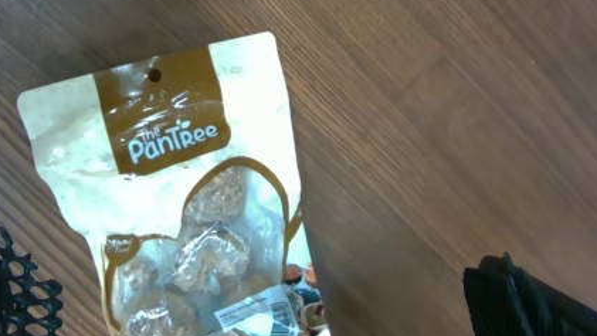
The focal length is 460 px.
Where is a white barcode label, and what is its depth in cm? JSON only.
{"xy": [260, 316], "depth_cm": 27.1}
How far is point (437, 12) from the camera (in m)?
0.319
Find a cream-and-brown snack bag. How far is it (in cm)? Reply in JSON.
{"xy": [162, 132], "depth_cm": 26.3}
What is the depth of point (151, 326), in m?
0.260
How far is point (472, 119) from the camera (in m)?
0.332
